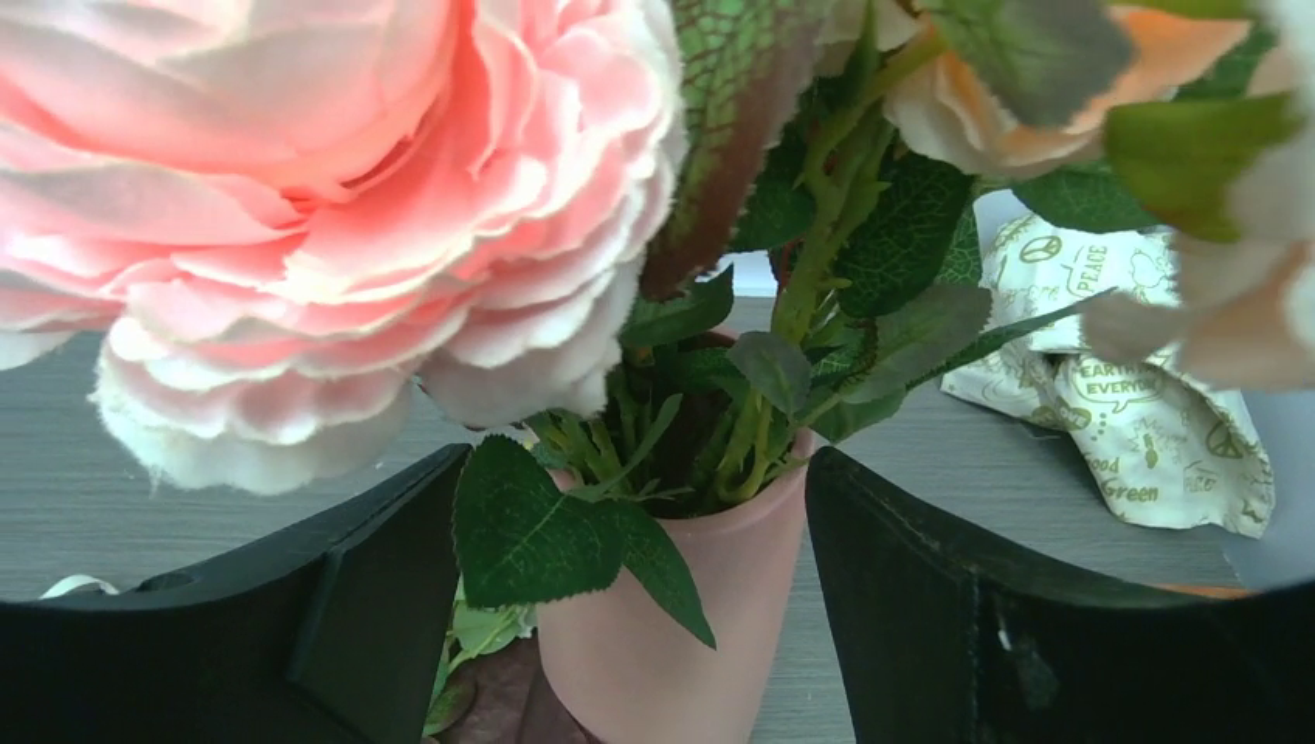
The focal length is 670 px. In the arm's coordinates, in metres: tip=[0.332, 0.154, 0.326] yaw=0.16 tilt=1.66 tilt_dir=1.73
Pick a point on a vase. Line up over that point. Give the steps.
Vase: pixel (650, 688)
Where the gripper would land: (638, 697)
Error right in the picture ~ 0.005 m
Error up in the picture ~ 0.003 m
Picture right, in the arm's axes = (cos(yaw), sin(yaw)) = (cos(0.16), sin(0.16)) = (0.987, 0.159)
Picture up, in the arm's axes = (-sin(yaw), cos(yaw)) = (-0.159, 0.987)
Move = error right * picture right + error up * picture up = 0.005 * (0.987, 0.159) + 0.003 * (-0.159, 0.987) = (0.004, 0.004) m
Goal = tip + move = (0.332, 0.154) + (0.004, 0.004) = (0.336, 0.158) m
Distance to move = sqrt(0.004**2 + 0.004**2) = 0.006 m
Lined up to begin with (within 0.02 m)? 0.006 < 0.02, so yes
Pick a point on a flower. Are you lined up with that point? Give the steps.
Flower: pixel (335, 192)
Where the gripper would land: (638, 697)
Error right in the picture ~ -0.023 m
Error up in the picture ~ -0.043 m (as if seen from straight overhead; perspective puts the point's pixel above the landing spot)
Picture right, in the arm's axes = (cos(yaw), sin(yaw)) = (cos(0.16), sin(0.16)) = (0.987, 0.159)
Picture up, in the arm's axes = (-sin(yaw), cos(yaw)) = (-0.159, 0.987)
Move = error right * picture right + error up * picture up = -0.023 * (0.987, 0.159) + (-0.043) * (-0.159, 0.987) = (-0.016, -0.046) m
Goal = tip + move = (0.332, 0.154) + (-0.016, -0.046) = (0.316, 0.108) m
Distance to move = sqrt((-0.016)**2 + (-0.046)**2) = 0.049 m
Lined up (within 0.02 m)? 0.049 >= 0.02, so no
